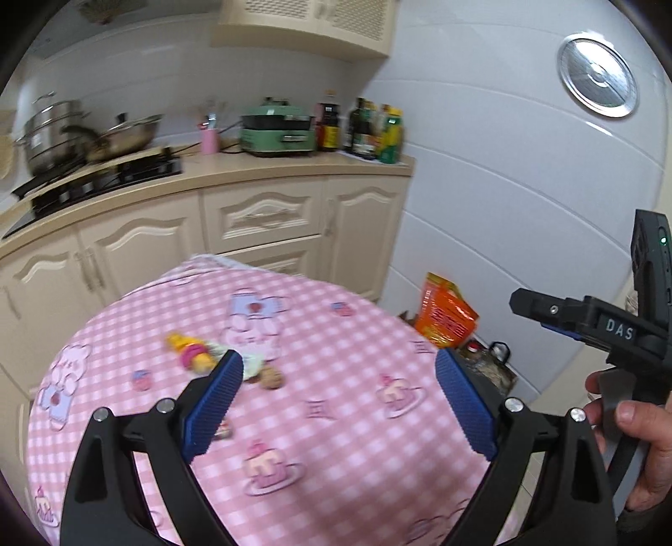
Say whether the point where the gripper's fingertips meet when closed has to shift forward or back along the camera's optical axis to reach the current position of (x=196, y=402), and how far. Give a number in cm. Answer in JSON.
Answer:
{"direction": "back", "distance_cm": 6.0}

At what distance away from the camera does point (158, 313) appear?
0.30 meters

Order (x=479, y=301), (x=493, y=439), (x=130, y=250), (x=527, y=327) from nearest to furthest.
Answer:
(x=493, y=439) → (x=130, y=250) → (x=527, y=327) → (x=479, y=301)

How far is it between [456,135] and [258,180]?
2.348ft

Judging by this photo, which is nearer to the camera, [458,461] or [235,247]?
[458,461]

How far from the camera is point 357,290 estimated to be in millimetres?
1260

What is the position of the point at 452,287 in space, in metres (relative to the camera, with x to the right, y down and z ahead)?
(0.454, 0.024, 0.969)

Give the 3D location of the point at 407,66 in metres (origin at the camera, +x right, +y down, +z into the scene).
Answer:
(0.299, -0.931, 0.806)

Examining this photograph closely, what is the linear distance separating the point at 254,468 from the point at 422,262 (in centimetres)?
104.5

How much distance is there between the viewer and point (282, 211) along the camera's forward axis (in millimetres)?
799

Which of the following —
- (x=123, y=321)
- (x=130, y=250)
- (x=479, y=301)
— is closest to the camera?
(x=123, y=321)

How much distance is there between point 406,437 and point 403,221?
1.03 m

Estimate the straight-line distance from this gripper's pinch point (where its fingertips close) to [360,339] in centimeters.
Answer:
19.2

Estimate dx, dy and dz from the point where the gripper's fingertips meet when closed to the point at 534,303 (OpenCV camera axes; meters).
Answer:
(0.128, -0.020, 0.003)

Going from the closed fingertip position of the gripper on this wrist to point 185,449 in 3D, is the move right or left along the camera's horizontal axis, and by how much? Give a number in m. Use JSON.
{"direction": "left", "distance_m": 0.045}

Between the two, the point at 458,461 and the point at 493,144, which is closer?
the point at 458,461

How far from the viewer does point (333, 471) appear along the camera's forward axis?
18.1 centimetres

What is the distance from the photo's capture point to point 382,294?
1383 millimetres

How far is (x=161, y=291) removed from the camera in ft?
1.09

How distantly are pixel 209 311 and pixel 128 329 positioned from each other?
0.420ft

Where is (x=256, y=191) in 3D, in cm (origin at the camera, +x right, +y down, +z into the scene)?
(-24.5, -26.7, 71.3)

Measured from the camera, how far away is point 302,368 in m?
0.27

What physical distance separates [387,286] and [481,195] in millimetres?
692

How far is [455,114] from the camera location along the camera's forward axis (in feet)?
2.43

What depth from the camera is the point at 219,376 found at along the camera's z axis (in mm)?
88

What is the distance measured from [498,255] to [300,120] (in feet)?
2.70

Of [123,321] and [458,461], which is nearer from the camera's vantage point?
[458,461]
